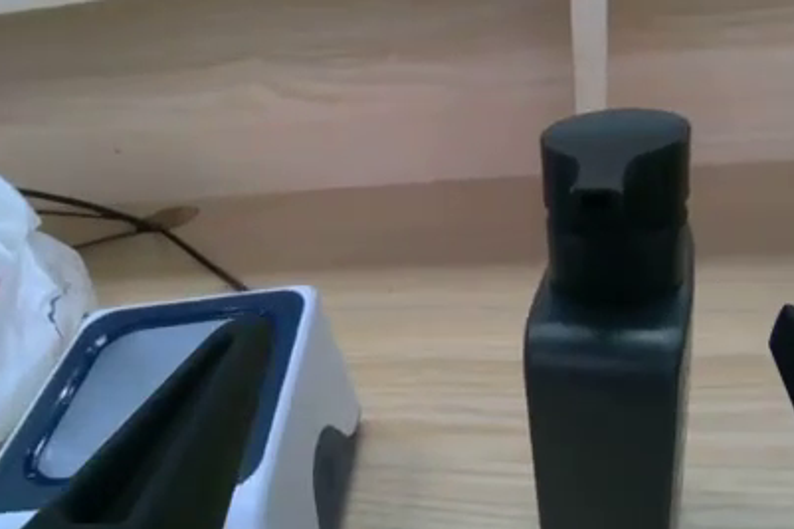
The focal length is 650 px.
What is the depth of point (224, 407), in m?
0.098
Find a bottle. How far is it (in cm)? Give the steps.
Location: (608, 436)
Opposite edges: (523, 355), (688, 367)
Size in the image = sqrt((688 - 523)**2 + (367 - 355)**2) = 165 px
Physical size ~ 3.4 cm
Distance = focal length * physical size / size in the image = 650 * 3.4 / 165 = 13.4 cm
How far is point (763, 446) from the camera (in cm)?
23.9
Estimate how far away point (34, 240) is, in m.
0.347
